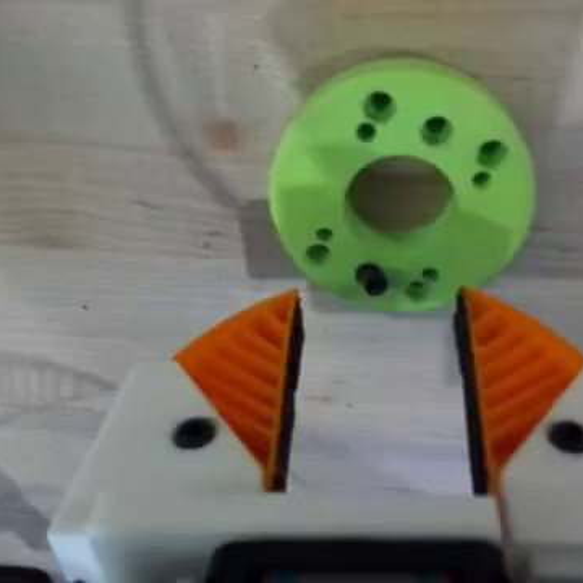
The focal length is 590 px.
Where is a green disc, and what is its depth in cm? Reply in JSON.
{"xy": [399, 107], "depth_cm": 18.1}
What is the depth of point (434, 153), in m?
0.19
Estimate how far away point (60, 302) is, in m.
0.26
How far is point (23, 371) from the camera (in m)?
0.28
